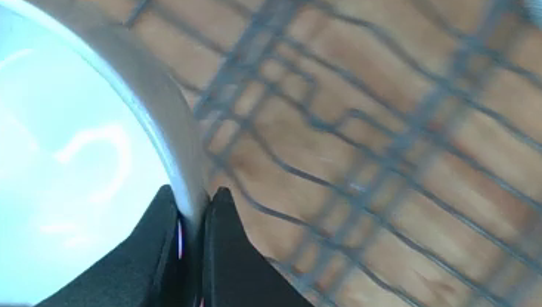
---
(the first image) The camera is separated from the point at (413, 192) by 15.2 inches.
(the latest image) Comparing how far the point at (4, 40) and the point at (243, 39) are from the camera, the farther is the point at (243, 39).
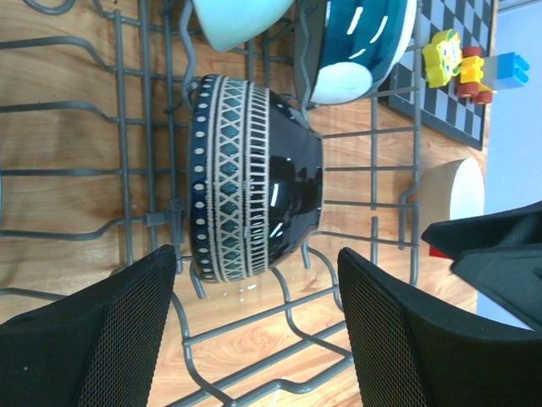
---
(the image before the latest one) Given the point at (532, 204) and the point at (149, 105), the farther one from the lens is the point at (532, 204).
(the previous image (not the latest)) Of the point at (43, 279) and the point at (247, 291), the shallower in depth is the point at (247, 291).
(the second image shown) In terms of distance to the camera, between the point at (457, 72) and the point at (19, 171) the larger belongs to the point at (457, 72).
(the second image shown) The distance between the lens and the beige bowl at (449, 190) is 16.2 inches.
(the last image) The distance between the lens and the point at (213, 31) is 7.3 inches.
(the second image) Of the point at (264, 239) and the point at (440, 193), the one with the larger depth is the point at (440, 193).
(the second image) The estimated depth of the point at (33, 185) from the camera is 7.1 inches.
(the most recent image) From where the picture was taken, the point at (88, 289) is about 3.7 inches away.
